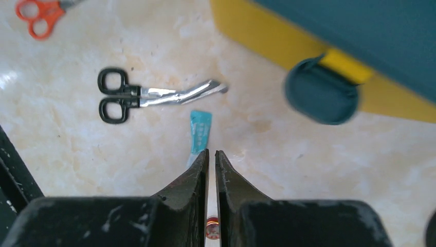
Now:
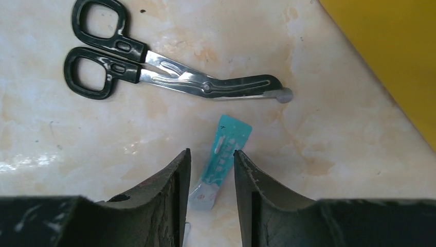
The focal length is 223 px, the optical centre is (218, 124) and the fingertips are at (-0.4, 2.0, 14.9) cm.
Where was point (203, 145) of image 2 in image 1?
[186, 133]
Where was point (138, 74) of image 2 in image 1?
[138, 103]
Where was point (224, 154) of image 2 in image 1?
[199, 133]
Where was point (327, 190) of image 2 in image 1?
[275, 140]
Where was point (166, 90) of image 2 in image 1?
[156, 107]
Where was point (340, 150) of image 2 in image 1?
[270, 111]
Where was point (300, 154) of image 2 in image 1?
[247, 121]
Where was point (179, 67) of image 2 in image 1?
[159, 92]
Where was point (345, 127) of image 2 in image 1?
[268, 96]
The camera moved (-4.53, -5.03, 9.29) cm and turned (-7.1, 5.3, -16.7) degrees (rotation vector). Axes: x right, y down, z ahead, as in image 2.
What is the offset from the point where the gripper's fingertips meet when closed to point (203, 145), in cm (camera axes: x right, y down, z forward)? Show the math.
Match in image 1: (186, 133)
Lens distortion: small
Without the rotation = (186, 133) rotated by (7.1, -5.3, 16.7) degrees = (167, 93)
Shift in y = 93 - 145 = -52 px
Pixels from centre = 93 - 124 = -31 px
Depth = (focal length * move down - pixels from centre * move ahead) / shift = (223 * (-5.03) - (-31) * 9.29) / (-52) = (-1121.69 - (-287.99)) / (-52) = -833.7 / (-52) = 16.0 cm
Right of the camera = (x - centre x) * depth / focal length = (203 - 218) * 16.0 / 223 = -1.1 cm
Down from the camera = (y - centre y) * depth / focal length = (145 - 124) * 16.0 / 223 = 1.5 cm
Offset = (right, down, depth) - fingertips = (-1.1, 1.5, 16.0) - (-0.4, 2.0, 14.9) = (-0.7, -0.5, 1.1) cm
Would the fingertips close on that exact spot? maybe
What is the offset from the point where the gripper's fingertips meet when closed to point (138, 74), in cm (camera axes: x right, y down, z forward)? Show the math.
Match in image 1: (138, 103)
Lens distortion: small
Without the rotation = (138, 103) rotated by (7.1, -5.3, 16.7) degrees = (126, 47)
Shift in y = 47 - 74 = -27 px
Pixels from centre = 47 - 124 = -77 px
Depth = (focal length * move down - pixels from centre * move ahead) / shift = (223 * (-5.03) - (-77) * 9.29) / (-27) = (-1121.69 - (-715.33)) / (-27) = -406.36 / (-27) = 15.1 cm
Right of the camera = (x - centre x) * depth / focal length = (138 - 218) * 15.1 / 223 = -5.4 cm
Down from the camera = (y - centre y) * depth / focal length = (74 - 124) * 15.1 / 223 = -3.4 cm
Offset = (right, down, depth) - fingertips = (-5.4, -3.4, 15.1) - (-0.4, 2.0, 14.9) = (-5.0, -5.4, 0.2) cm
Would the fingertips close on that exact spot? no
